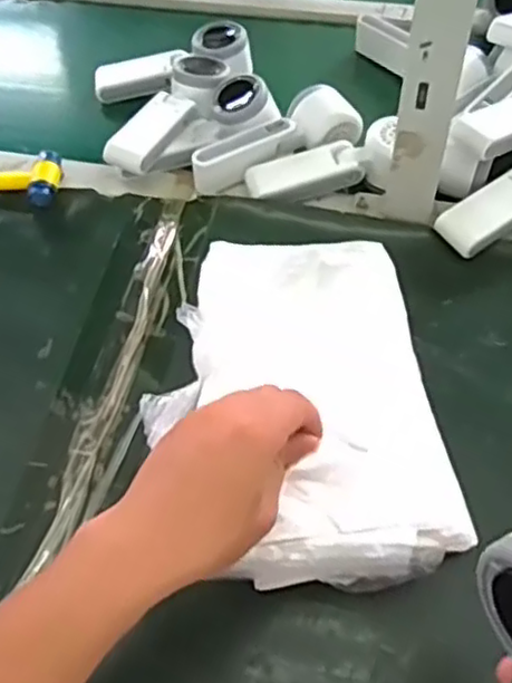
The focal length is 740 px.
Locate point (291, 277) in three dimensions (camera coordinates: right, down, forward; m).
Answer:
(0.026, -0.049, 0.550)

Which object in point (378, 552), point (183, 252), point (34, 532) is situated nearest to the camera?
point (378, 552)

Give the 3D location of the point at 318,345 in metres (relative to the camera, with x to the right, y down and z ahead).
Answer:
(0.044, 0.001, 0.529)

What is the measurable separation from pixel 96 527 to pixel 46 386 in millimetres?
213

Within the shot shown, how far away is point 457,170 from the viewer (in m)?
0.623

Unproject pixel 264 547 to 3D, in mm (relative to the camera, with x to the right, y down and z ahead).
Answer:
(5, 118, 455)

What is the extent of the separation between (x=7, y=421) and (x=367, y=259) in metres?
0.314

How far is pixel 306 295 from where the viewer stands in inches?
21.47

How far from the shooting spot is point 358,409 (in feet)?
1.657

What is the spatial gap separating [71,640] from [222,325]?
23.5 centimetres

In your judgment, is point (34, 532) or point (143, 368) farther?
point (143, 368)

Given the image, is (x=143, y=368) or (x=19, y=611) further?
(x=143, y=368)

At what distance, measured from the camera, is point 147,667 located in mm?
468

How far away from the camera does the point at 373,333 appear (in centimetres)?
53.3

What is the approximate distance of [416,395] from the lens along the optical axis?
0.512 meters

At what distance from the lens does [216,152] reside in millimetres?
652

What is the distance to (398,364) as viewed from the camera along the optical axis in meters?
0.523

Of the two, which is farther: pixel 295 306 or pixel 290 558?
pixel 295 306

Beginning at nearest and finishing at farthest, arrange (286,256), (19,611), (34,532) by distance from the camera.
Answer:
(19,611), (34,532), (286,256)

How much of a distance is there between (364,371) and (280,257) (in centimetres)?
10.7

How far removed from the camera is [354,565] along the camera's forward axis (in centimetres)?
45.0

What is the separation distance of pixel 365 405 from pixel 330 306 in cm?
7.9

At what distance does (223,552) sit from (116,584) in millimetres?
52
